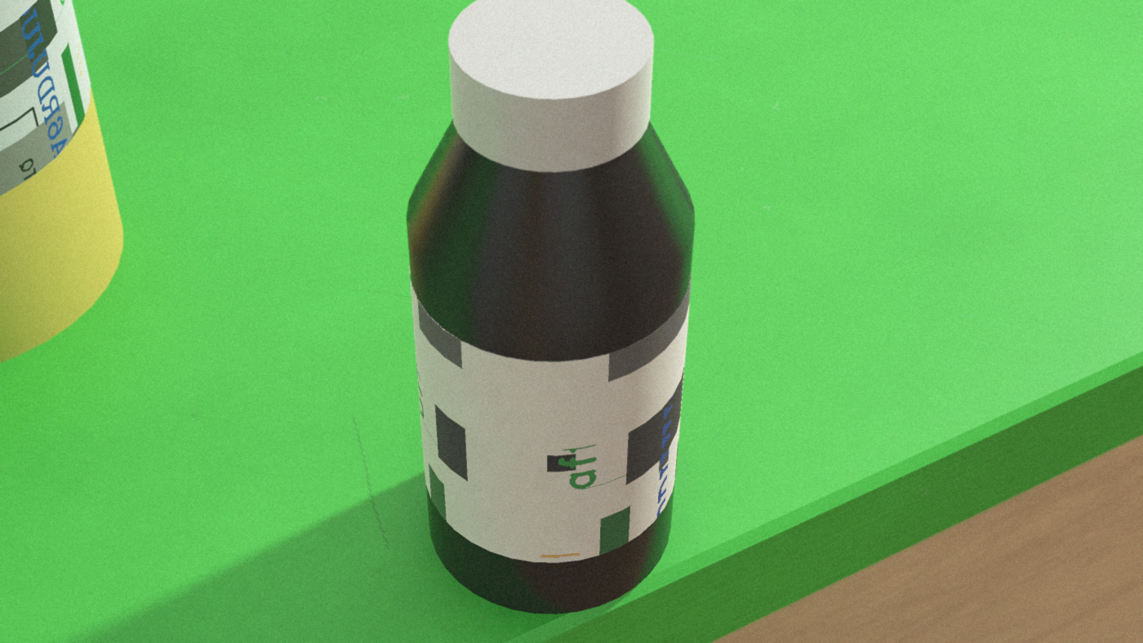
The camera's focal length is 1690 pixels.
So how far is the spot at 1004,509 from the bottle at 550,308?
1359 mm
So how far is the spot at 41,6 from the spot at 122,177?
80 mm
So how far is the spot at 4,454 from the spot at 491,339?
124 mm
